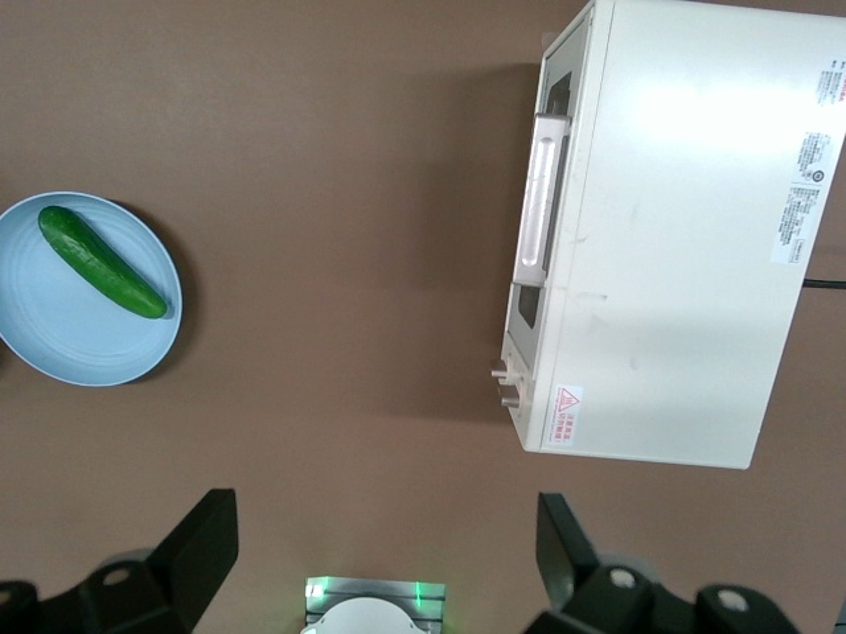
> How far apart sideways are the gripper tips and the handle at (541, 198), and in what direction? Answer in cm. Reply in plain English.
Best guess: 9.6 centimeters to the right.
> remaining gripper advance to the handle at (541, 198)? Answer in cm. Reply in plain English.
That'd be 26.1 centimeters.
> Determine, in the wrist camera frame, whether the TCP must shift up or down to point straight at the handle at (541, 198). Reply in plain English.
That's a move up.
